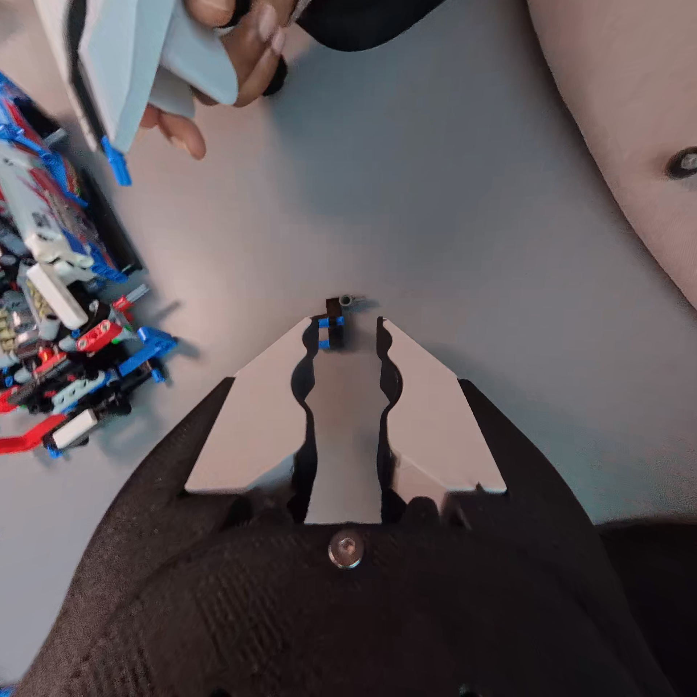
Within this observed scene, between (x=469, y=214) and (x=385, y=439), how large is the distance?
163 millimetres

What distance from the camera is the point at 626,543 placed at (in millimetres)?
135

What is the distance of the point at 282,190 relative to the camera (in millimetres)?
202

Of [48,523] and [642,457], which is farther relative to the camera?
[48,523]

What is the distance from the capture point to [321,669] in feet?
0.12

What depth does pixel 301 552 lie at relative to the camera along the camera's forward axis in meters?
0.05

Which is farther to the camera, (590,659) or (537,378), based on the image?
(537,378)

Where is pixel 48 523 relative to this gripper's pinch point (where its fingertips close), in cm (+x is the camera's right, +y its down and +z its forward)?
(-18.6, 12.3, 2.9)

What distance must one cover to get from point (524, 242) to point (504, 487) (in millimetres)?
159

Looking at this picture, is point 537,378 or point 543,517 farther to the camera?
point 537,378

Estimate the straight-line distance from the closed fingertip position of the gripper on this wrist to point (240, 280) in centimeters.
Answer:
8.8

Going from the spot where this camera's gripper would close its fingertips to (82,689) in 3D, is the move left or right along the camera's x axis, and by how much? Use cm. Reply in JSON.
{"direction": "left", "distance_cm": 3.3}

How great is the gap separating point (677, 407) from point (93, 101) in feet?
0.93

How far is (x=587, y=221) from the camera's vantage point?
170mm

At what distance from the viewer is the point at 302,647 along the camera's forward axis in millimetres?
40

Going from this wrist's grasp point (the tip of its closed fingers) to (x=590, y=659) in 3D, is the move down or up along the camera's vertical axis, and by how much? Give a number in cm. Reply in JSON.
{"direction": "down", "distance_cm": 5.6}

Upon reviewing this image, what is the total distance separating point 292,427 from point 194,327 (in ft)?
0.49

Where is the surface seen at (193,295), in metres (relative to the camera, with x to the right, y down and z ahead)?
(-0.104, -0.036, 0.197)

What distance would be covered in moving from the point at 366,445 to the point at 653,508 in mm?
141

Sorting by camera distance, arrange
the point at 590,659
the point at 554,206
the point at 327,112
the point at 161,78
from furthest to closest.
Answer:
the point at 327,112
the point at 554,206
the point at 161,78
the point at 590,659

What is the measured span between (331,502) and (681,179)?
0.23 m

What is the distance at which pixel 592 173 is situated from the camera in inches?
6.85

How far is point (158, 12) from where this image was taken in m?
0.10

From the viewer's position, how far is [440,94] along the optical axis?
0.20 metres

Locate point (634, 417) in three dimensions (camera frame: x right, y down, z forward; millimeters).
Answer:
(146, 35, 149)

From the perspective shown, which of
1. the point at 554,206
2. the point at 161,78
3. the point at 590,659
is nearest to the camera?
the point at 590,659

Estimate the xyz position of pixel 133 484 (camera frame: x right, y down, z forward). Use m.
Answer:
(-0.047, 0.030, 0.064)
